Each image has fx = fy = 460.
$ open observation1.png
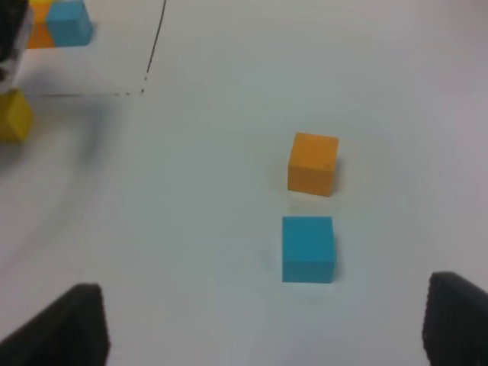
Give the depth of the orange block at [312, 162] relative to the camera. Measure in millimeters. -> Approximately 413 millimetres.
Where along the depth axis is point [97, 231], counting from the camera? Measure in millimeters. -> Somewhere near 427 millimetres.
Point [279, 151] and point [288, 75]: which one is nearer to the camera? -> Point [279, 151] is nearer.
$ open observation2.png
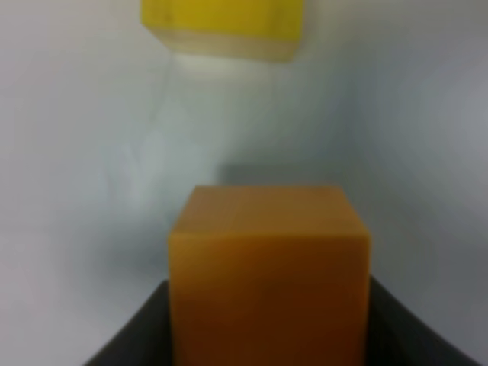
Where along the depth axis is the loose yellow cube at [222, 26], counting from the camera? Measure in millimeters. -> It's roughly 118 millimetres from the lens.
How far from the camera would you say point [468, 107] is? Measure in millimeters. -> I'd estimate 156 millimetres.
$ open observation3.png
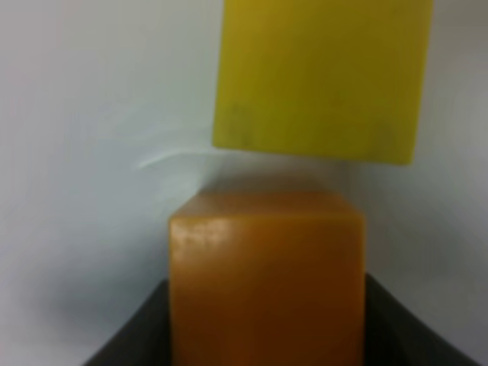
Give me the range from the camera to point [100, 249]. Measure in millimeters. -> It's 134 millimetres away.
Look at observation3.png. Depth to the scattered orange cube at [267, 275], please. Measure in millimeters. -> Estimated at 99 millimetres.
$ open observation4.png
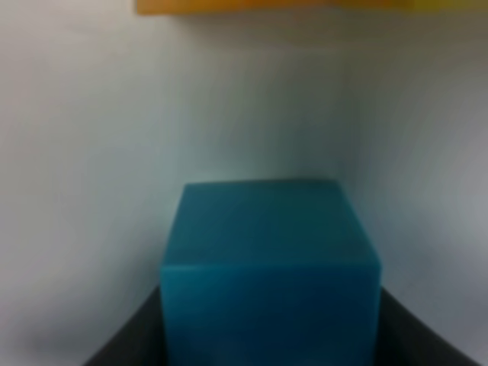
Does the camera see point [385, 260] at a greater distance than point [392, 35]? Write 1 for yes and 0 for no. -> 1
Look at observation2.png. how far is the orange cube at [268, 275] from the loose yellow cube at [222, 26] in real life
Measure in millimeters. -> About 63 millimetres.
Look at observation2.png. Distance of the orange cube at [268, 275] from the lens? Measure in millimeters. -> 100 millimetres from the camera.
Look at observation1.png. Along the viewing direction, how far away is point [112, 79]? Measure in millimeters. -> Maybe 557 millimetres.
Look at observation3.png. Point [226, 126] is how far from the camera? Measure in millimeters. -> Estimated at 94 millimetres.
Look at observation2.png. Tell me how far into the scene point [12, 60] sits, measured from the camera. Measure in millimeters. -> It's 159 millimetres away.
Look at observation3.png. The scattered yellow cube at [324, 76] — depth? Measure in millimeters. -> Roughly 92 millimetres.
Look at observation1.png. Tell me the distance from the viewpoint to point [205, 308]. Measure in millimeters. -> Point [205, 308] sits about 376 millimetres away.
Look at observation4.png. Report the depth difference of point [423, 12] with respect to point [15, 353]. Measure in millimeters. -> That's about -21 millimetres.
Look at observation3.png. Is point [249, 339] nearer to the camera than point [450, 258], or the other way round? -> Point [249, 339], I think.
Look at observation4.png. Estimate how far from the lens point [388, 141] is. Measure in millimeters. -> Approximately 119 millimetres.
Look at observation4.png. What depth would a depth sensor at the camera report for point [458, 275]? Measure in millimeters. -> It's 137 millimetres away.
